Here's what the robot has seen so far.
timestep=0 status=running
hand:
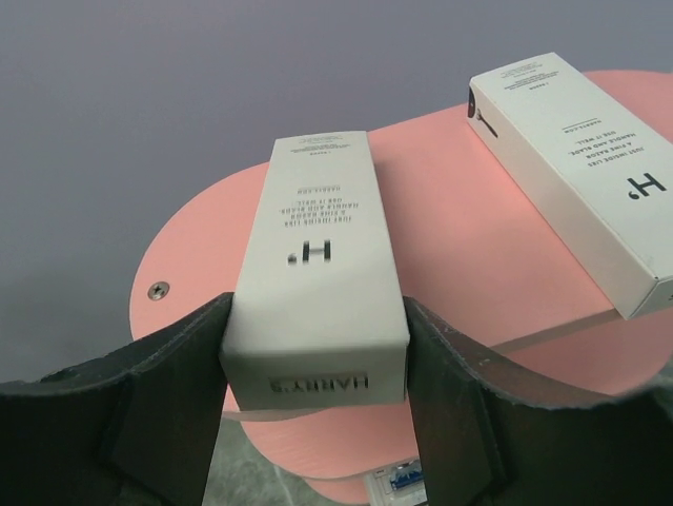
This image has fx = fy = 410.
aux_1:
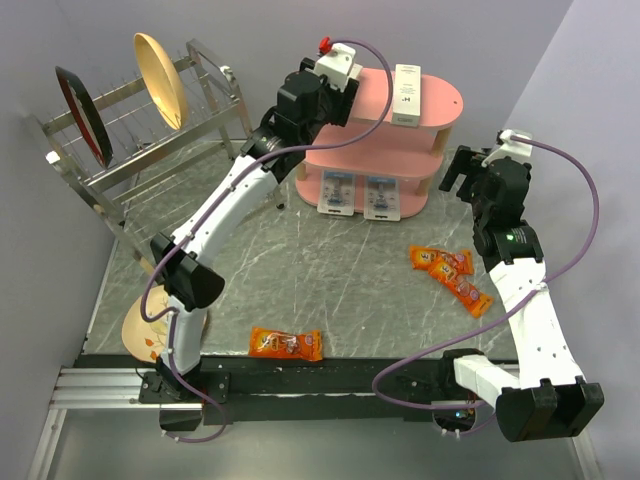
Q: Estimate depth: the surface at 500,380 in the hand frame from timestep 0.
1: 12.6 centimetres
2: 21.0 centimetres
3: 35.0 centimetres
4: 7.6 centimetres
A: 4: 7.6 centimetres
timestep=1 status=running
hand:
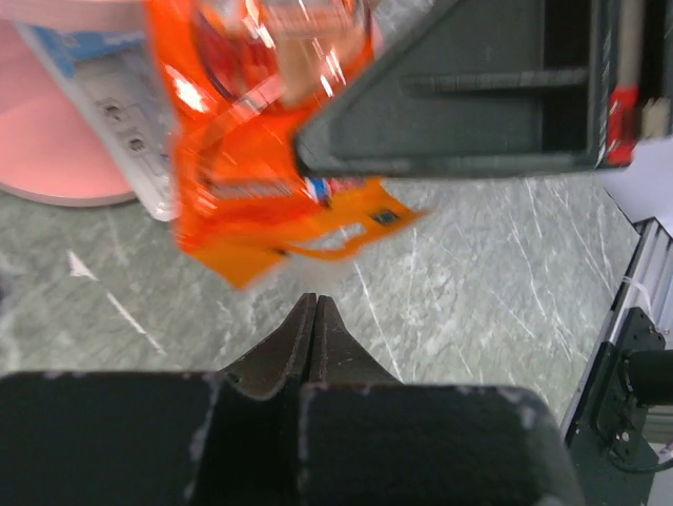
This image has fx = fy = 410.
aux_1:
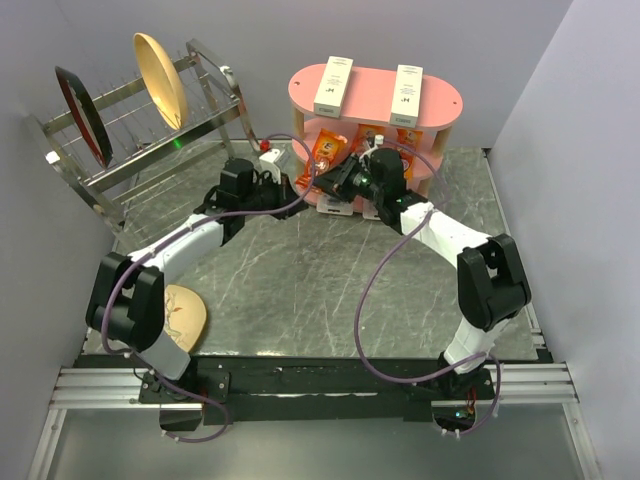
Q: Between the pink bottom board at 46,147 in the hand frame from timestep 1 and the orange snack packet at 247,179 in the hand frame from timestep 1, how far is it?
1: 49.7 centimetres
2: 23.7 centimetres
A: 2: 23.7 centimetres
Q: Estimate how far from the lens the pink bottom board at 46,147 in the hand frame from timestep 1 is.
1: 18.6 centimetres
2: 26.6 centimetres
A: 2: 26.6 centimetres
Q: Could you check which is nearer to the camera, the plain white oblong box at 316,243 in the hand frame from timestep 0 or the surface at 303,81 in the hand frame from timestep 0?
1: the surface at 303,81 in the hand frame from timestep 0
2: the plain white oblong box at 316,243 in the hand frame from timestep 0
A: 2: the plain white oblong box at 316,243 in the hand frame from timestep 0
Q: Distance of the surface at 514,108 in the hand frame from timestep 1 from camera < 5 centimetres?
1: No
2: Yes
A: 1: No
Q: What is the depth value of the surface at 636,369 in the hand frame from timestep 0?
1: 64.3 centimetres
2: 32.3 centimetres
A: 2: 32.3 centimetres
